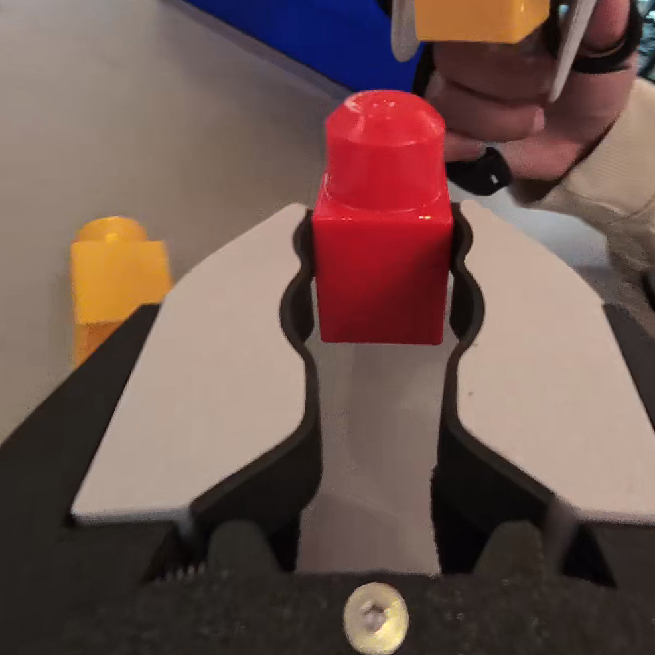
**Question:** Please tell me the depth of the spot at pixel <293, 474> as seen from the camera. Use a full sentence.
**Answer:** In camera coordinates, the spot at pixel <293, 474> has a depth of 7.6 cm.

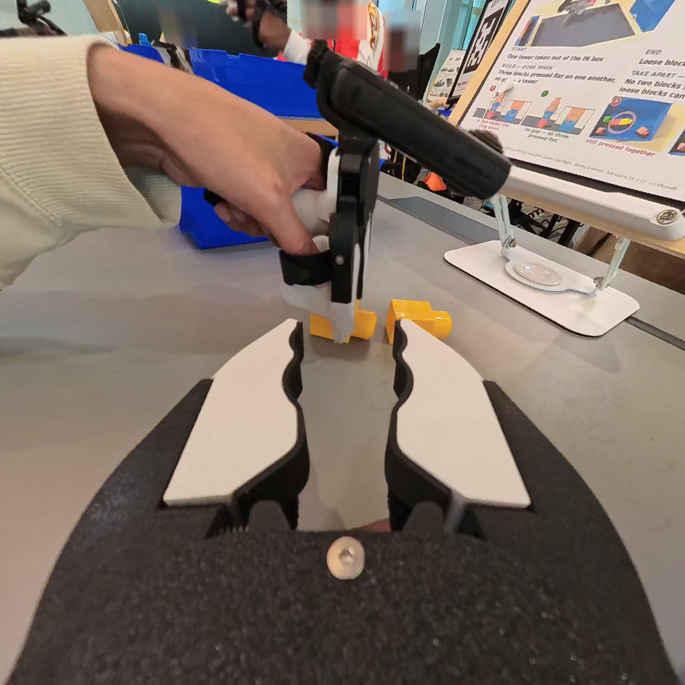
**Question:** Please tell me the depth of the spot at pixel <51, 455> as seen from the camera. Use a full sentence.
**Answer:** In camera coordinates, the spot at pixel <51, 455> has a depth of 18.7 cm.

